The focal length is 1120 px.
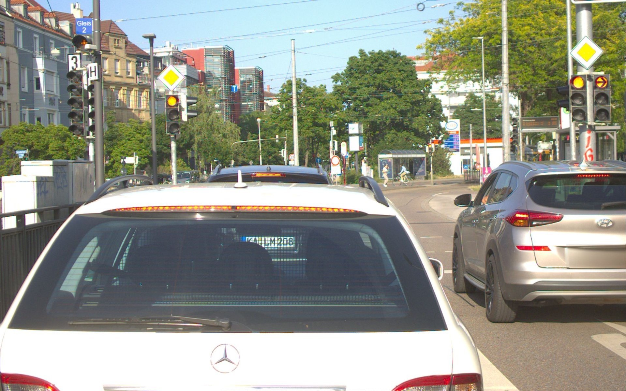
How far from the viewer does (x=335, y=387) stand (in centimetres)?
332

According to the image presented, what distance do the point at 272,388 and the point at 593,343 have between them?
7.31 meters

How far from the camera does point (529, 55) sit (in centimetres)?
6830

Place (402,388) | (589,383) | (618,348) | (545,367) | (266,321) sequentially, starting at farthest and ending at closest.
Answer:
1. (618,348)
2. (545,367)
3. (589,383)
4. (266,321)
5. (402,388)

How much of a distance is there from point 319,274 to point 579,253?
731 centimetres

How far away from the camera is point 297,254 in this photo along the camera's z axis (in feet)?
11.4

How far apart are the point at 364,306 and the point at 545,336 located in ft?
24.3

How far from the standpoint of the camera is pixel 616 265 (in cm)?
1051

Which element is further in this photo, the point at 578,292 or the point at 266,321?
the point at 578,292

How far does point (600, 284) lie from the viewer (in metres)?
10.4

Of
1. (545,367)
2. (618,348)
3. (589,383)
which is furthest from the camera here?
(618,348)

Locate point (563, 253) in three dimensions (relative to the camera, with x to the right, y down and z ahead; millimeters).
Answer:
(2345, 570, 10376)

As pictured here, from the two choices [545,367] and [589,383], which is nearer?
[589,383]

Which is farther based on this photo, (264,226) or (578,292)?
(578,292)

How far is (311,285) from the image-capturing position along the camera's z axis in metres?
3.56

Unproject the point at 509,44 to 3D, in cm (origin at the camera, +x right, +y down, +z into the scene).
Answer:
(1180, -866, 6630)

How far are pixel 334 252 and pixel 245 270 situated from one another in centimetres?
32

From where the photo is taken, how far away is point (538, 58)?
69.0m

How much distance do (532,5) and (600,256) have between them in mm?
60134

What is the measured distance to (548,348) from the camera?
9874 millimetres

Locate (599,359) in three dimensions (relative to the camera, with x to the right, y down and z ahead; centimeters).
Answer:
(239, 138, 923)

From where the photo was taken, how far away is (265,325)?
3.37 meters

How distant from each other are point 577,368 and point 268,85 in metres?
46.4
